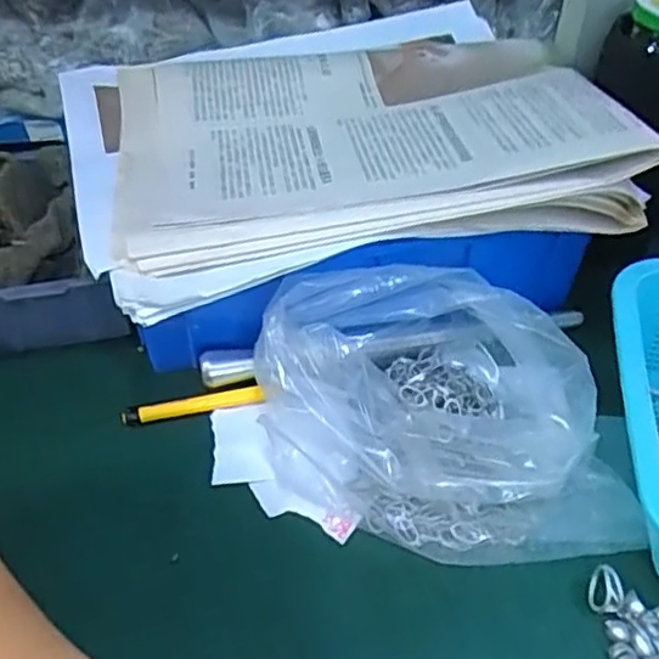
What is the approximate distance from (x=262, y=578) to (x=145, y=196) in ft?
0.685

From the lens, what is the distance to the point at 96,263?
1.178 feet

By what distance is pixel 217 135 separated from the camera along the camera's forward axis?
1.413ft

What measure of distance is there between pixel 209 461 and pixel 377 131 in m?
0.208

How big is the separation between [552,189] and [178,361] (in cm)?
23.9

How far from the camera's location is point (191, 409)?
1.353 feet

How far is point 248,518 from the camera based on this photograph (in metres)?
0.369

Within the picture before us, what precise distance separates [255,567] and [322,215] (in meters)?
0.177

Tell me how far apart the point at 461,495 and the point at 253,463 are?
0.110 metres

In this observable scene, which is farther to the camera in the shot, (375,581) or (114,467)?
(114,467)

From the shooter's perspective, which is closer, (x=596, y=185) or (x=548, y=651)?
(x=548, y=651)

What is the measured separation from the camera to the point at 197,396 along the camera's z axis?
0.414m

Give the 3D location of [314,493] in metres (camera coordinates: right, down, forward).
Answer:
(-0.008, 0.085, 0.375)

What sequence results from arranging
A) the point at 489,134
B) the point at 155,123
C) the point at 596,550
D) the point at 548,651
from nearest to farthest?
the point at 548,651 < the point at 596,550 < the point at 489,134 < the point at 155,123

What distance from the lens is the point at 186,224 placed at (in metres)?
0.361

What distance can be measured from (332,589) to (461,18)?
1.302 ft

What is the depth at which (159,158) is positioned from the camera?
419 mm

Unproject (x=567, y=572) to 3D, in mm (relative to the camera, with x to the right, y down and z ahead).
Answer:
(117, 119, 351)

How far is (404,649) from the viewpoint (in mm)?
329

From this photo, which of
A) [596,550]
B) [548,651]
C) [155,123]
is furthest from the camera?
[155,123]

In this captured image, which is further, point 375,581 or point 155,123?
point 155,123

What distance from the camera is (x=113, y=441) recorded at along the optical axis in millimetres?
404

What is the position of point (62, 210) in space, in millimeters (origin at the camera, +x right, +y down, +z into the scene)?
(-167, -74, 460)
